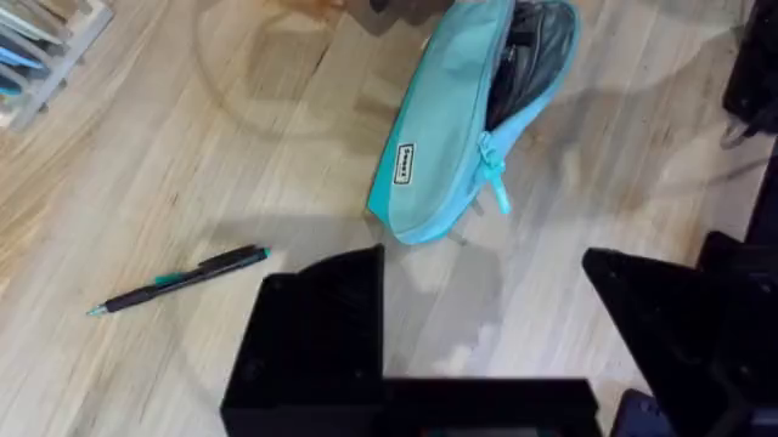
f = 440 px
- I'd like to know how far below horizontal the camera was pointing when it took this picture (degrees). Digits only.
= 80
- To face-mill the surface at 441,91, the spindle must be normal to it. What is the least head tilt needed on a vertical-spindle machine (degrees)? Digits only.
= 44
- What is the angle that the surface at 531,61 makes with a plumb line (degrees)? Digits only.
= 22
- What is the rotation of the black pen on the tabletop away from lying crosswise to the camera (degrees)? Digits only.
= 20
